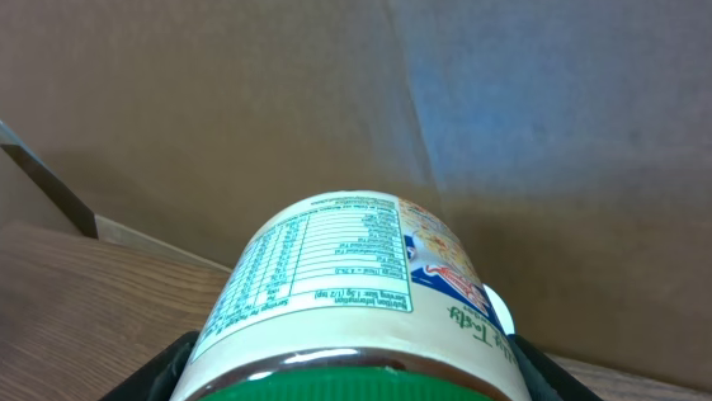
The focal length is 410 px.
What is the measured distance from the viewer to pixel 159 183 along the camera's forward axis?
15.36 inches

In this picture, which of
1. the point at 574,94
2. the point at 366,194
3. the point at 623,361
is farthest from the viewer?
the point at 623,361

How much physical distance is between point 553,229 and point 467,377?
12.8 cm

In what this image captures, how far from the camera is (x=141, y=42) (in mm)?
238

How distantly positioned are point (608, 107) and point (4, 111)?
0.627 m

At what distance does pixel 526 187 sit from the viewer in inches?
6.46

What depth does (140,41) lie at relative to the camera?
0.780 feet

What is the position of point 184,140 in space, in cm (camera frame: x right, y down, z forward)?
(-12.2, -4.3, 29.6)

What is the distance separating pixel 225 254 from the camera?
43.1 centimetres

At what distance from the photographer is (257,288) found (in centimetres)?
8.1

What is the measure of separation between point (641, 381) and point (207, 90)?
0.271 m

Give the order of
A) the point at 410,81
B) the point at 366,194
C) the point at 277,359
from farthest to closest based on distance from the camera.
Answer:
1. the point at 410,81
2. the point at 366,194
3. the point at 277,359

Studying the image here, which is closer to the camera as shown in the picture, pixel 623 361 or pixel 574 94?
pixel 574 94

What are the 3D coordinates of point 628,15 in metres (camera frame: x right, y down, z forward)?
(0.074, -0.050, 0.109)

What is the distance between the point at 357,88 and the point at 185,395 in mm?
137

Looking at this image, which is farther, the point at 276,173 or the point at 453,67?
the point at 276,173

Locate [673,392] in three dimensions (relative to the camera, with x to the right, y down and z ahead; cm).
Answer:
(14.7, 8.9, 18.5)

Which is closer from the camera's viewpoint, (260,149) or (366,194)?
(366,194)

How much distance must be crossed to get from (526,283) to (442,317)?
15.3cm

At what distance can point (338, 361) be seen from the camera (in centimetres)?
6.1

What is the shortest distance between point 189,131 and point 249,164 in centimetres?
5.2

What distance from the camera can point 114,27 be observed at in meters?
0.242

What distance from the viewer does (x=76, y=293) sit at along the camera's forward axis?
0.431 metres
